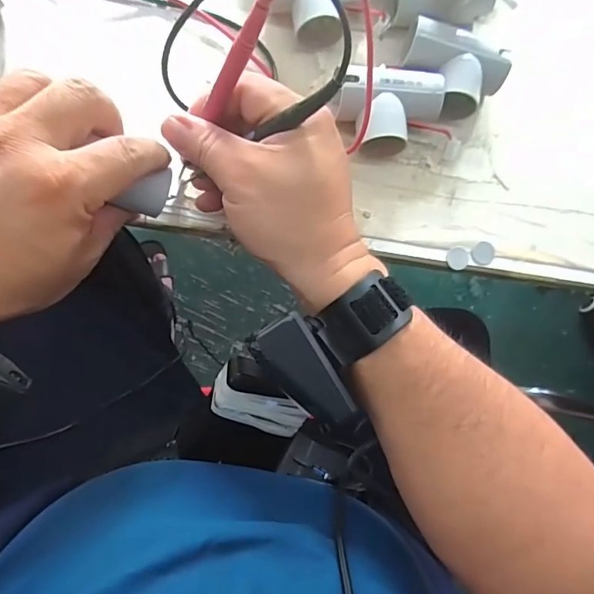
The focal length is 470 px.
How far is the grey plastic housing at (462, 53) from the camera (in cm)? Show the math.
Edges: (409, 30), (505, 80)
True span ≈ 7.8 cm
Span in pixels = sqrt((505 - 409)^2 + (80 - 30)^2) = 108 px
Distance from the camera = focal length * true span / span in pixels = 470 * 7.8 / 108 = 33.9 cm
